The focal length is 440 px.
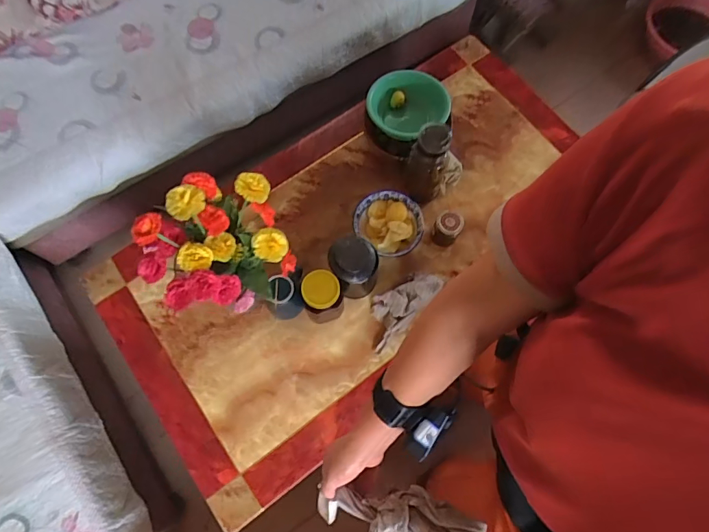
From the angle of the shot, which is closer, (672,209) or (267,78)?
(672,209)

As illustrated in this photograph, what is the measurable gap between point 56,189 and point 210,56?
1.863ft

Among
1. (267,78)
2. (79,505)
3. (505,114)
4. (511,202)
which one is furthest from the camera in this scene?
(267,78)

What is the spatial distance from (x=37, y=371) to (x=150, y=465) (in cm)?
41.7

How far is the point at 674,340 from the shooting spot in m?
0.21

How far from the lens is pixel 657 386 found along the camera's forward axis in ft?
0.72

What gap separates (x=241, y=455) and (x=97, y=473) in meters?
0.37

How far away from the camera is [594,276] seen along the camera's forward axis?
0.25 metres

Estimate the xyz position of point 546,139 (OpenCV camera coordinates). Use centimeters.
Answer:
(49.6, -32.5, 113.0)

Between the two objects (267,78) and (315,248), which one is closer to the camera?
(315,248)

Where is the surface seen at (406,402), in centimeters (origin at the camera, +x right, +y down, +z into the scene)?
(6.1, 15.9, 51.0)

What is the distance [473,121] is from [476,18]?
799 millimetres

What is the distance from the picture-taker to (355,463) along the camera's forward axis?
0.56m

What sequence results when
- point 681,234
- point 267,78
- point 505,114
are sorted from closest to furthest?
point 681,234 → point 505,114 → point 267,78

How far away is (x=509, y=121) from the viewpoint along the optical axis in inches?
44.73

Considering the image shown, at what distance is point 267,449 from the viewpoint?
0.89m

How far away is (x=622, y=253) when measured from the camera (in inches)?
9.07

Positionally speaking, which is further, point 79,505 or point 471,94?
point 471,94

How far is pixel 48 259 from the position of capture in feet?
4.70

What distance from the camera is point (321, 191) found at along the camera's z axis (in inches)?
42.60

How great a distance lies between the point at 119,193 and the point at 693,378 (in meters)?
1.43

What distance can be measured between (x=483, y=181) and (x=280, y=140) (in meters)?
0.82

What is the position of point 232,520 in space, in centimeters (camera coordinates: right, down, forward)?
(-23.6, 49.4, 85.2)
